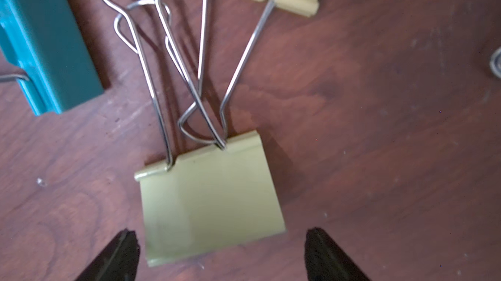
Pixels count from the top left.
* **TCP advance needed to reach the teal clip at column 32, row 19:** 0.5 inches
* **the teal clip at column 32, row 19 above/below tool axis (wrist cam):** up: 3.0 inches
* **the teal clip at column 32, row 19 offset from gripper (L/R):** left: 2.3 inches
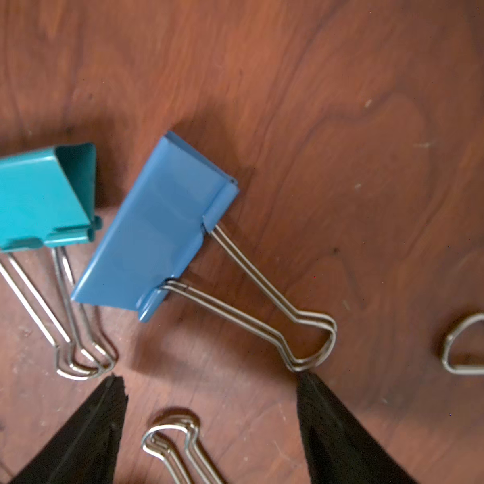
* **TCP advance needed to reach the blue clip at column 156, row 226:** 0.2 inches
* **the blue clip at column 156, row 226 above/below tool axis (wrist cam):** up: 2.2 inches
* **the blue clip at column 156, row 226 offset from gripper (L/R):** left: 0.6 inches
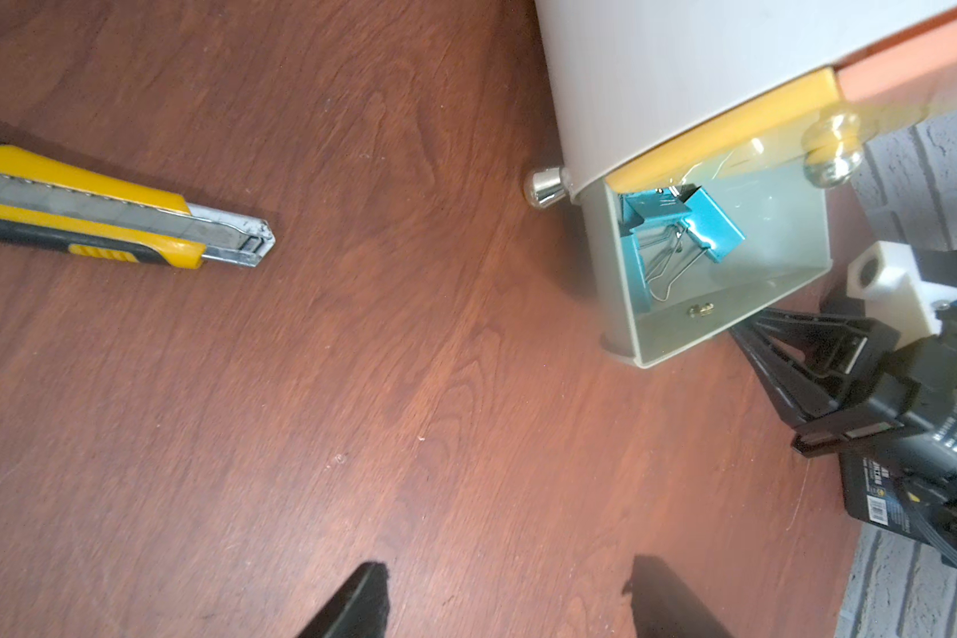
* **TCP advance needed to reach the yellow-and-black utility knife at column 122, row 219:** 3.5 inches
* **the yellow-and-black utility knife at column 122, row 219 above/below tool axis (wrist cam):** up: 2.5 inches
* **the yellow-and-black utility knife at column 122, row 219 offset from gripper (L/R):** left: 5.9 inches
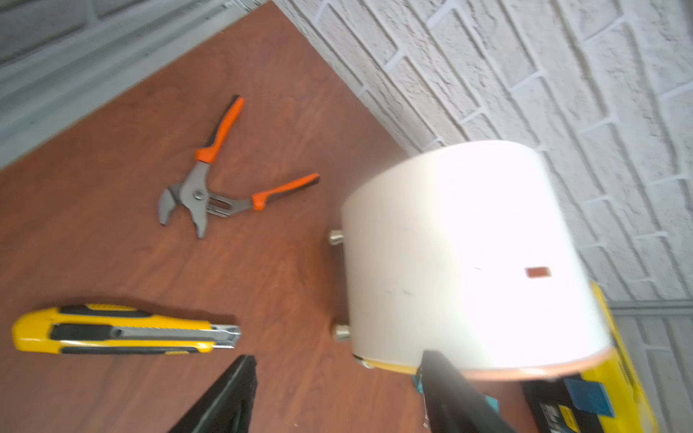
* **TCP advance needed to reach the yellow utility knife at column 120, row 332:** 3.2 inches
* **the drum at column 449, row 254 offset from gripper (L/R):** right: 3.4 inches
